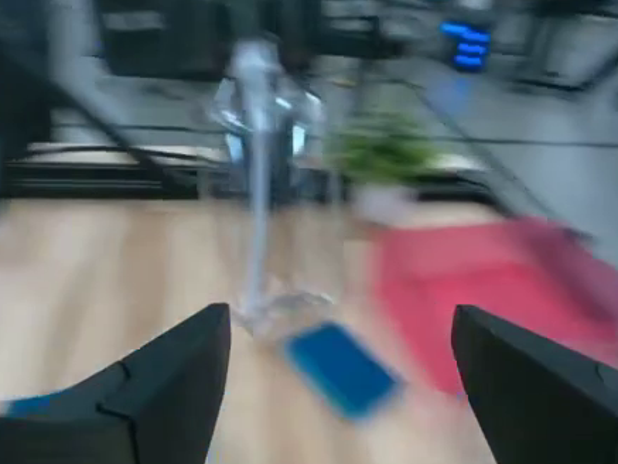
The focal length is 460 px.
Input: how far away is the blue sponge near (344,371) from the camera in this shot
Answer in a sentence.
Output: The depth is 441mm.
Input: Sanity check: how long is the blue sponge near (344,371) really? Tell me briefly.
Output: Somewhere around 104mm.
